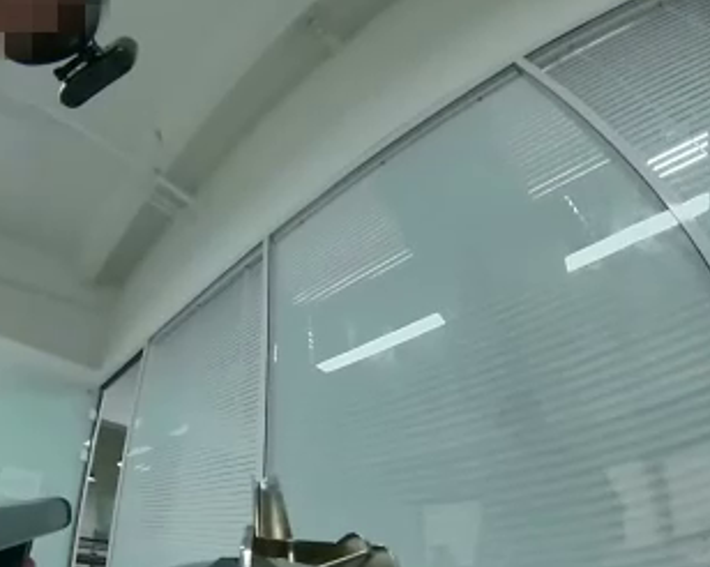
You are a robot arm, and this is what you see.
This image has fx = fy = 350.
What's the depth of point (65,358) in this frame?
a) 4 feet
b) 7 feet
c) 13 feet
b
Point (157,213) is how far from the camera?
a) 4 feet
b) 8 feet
b
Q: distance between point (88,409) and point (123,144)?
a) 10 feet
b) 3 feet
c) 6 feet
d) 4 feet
c
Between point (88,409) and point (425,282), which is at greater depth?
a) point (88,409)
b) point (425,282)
a
